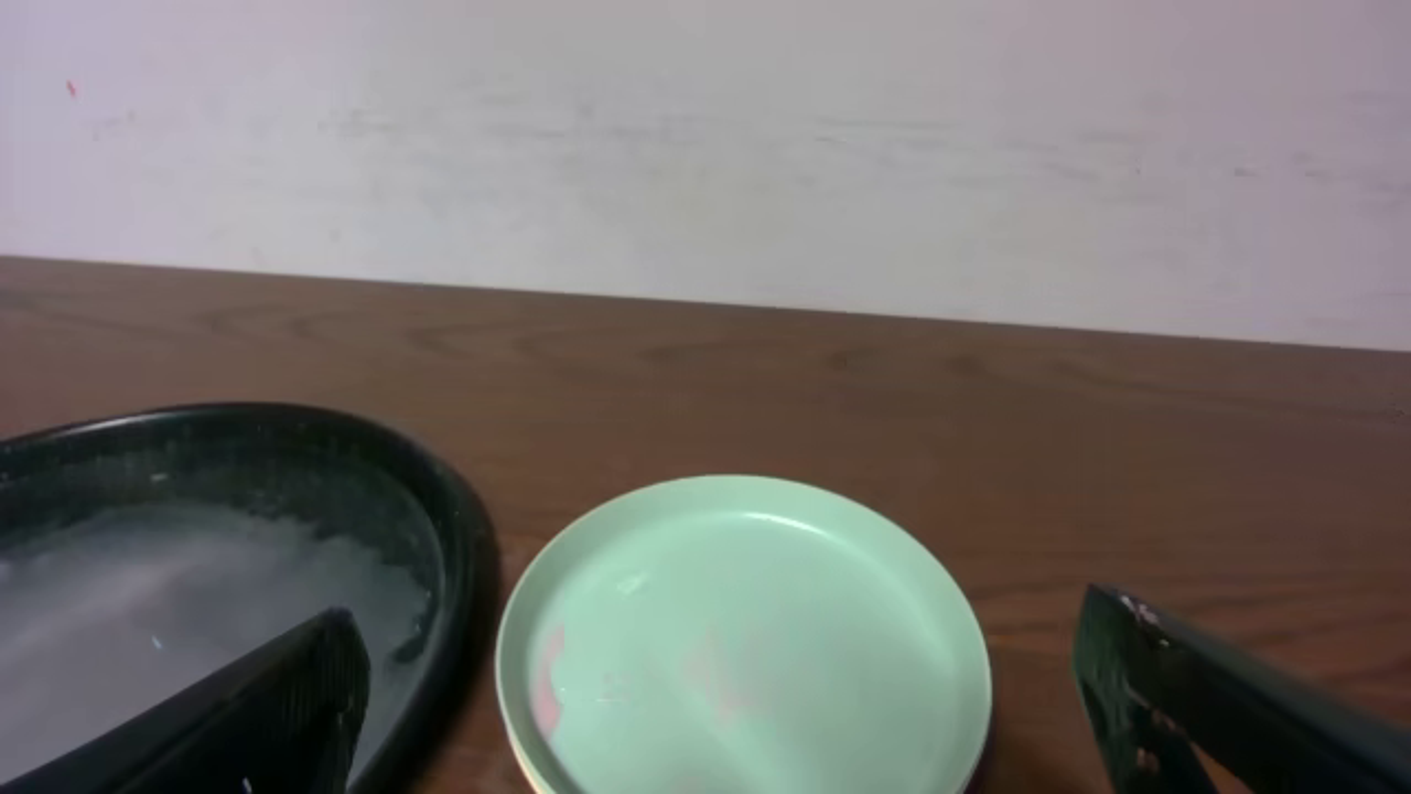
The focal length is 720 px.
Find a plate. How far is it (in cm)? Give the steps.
Position in the image: (741, 642)
Endpoints: (499, 635), (982, 635)
Size in the image = 982 − 499 = 483 px
Physical size ≈ 19.3 cm
Depth = focal length × physical size ÷ size in the image = 720 × 19.3 ÷ 483 = 28.8 cm
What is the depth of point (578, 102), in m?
0.572
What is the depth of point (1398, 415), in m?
0.479
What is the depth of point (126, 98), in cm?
62.5
